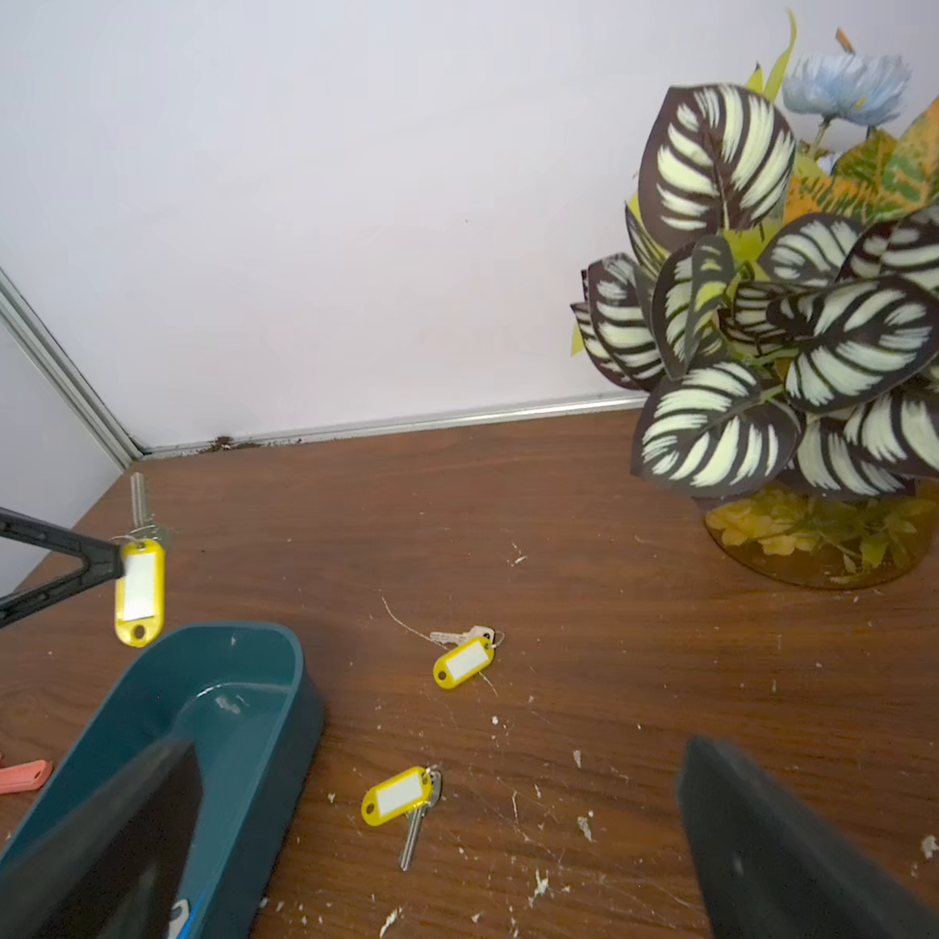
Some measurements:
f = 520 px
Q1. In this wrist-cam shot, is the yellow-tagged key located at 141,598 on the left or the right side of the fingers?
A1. left

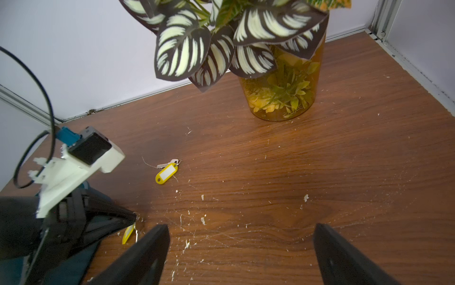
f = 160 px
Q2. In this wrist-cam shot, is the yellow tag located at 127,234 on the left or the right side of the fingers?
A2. left

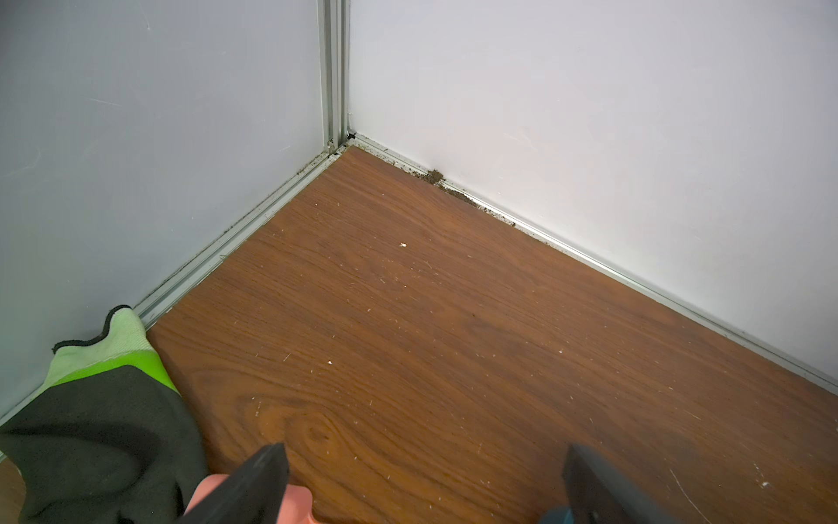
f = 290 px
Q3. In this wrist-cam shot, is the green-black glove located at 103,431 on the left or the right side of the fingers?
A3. left

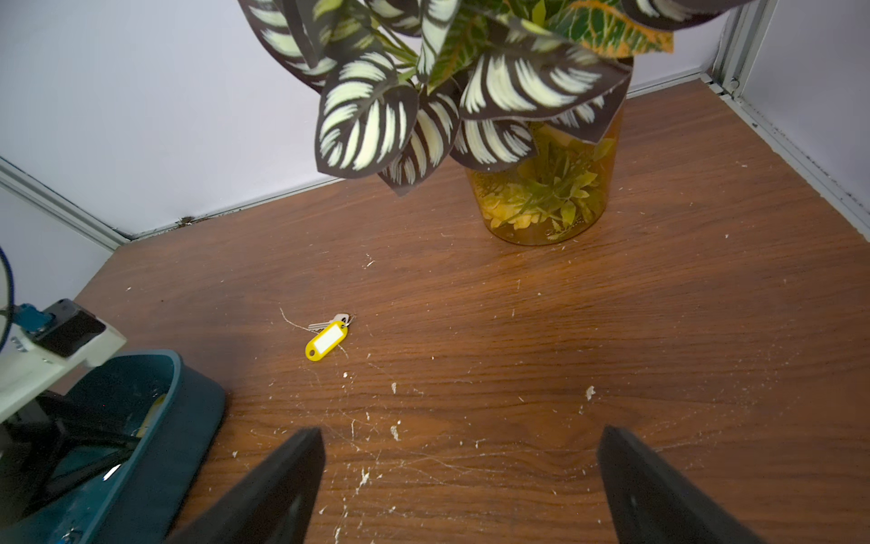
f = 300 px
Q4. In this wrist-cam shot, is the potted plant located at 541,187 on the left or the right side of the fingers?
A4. right

